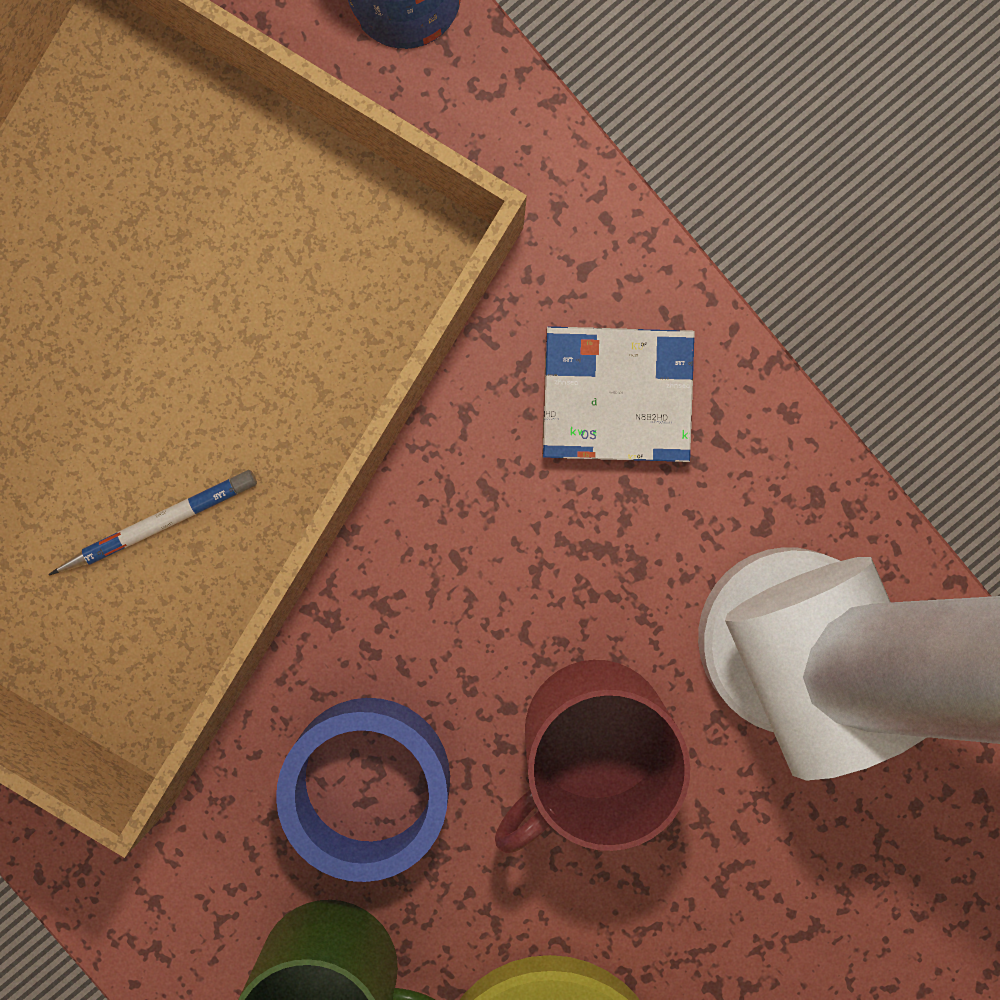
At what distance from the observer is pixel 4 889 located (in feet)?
5.174

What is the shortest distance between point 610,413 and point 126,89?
34.1cm

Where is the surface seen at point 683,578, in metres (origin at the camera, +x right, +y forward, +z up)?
(0.109, 0.905, -0.047)

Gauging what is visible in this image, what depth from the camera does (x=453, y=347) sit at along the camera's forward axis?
90.0 centimetres

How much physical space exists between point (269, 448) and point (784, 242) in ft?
2.666

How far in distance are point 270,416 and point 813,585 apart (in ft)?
1.094

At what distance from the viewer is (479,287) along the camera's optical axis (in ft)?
2.744

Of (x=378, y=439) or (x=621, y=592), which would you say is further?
(x=621, y=592)

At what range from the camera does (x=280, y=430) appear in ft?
2.949

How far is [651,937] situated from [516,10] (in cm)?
98.8

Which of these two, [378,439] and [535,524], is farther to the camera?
[535,524]

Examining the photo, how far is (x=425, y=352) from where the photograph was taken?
2.560 feet

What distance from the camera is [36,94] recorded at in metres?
0.891

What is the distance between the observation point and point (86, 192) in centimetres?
89.4

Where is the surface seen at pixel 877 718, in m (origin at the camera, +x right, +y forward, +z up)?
(0.174, 0.703, -0.101)

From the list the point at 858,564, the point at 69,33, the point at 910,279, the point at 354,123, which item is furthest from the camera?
the point at 910,279

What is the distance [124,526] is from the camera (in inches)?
35.47

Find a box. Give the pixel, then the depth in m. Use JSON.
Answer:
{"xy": [618, 394], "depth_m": 0.875}
